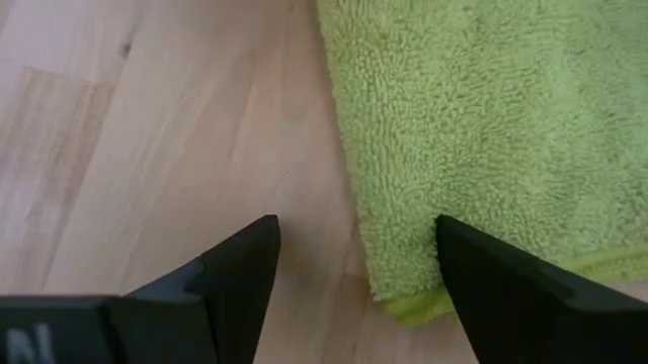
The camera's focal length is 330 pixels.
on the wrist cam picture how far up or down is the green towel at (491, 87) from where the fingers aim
4.7 cm up

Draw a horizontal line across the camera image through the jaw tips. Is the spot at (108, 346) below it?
yes

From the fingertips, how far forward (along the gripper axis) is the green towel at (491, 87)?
2.9 cm

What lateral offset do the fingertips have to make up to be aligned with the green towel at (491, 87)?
5.1 cm to the right

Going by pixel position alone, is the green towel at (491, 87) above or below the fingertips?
above

